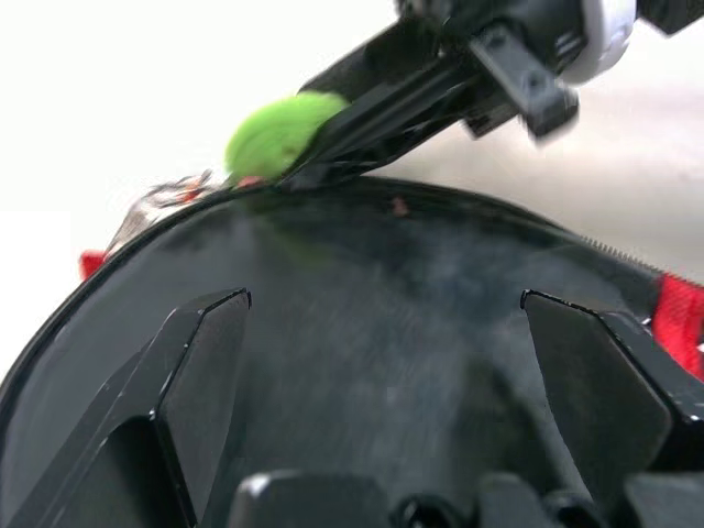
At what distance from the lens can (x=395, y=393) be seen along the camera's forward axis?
0.115 metres

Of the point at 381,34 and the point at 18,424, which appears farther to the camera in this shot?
the point at 381,34

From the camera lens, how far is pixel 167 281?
140 mm

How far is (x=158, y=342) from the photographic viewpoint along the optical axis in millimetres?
70

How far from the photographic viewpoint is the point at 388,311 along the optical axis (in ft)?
0.431

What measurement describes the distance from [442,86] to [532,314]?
7.5 cm

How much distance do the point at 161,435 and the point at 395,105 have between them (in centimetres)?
11.4

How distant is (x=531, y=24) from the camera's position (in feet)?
0.407

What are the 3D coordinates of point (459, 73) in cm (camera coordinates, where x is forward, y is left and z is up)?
(13.1, -3.3, 6.0)

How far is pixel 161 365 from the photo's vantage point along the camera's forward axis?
6.6cm

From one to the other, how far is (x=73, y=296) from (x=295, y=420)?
80 millimetres

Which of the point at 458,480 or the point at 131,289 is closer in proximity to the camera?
the point at 458,480

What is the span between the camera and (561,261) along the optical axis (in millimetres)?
138

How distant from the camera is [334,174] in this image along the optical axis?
6.14 inches

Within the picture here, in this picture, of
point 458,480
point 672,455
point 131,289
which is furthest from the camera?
point 131,289

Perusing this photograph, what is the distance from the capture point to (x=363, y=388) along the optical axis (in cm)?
11.6

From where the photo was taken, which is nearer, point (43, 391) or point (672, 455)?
point (672, 455)

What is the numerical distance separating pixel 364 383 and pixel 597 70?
0.127 m

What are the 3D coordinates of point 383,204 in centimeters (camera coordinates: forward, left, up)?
(15.7, -1.2, 2.3)

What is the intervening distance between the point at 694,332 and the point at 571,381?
0.063 m

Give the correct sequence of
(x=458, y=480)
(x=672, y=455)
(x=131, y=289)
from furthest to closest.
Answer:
(x=131, y=289) → (x=458, y=480) → (x=672, y=455)

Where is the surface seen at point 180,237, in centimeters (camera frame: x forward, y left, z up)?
(14.9, 5.9, 1.1)

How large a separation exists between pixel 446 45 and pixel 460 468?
0.118m
